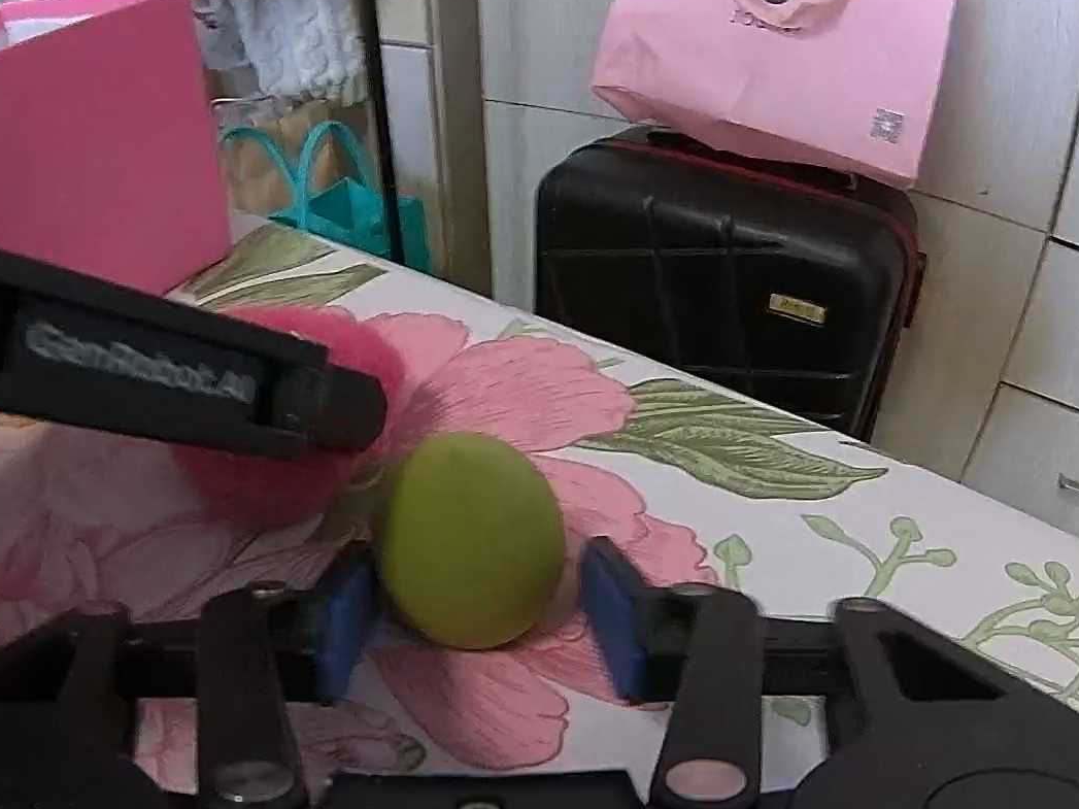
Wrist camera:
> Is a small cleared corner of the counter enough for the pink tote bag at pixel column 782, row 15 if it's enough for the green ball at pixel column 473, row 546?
no
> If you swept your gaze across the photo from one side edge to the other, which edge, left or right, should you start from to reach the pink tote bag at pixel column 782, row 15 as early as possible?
right
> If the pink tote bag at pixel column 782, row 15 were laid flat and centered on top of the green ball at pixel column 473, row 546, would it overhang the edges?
yes
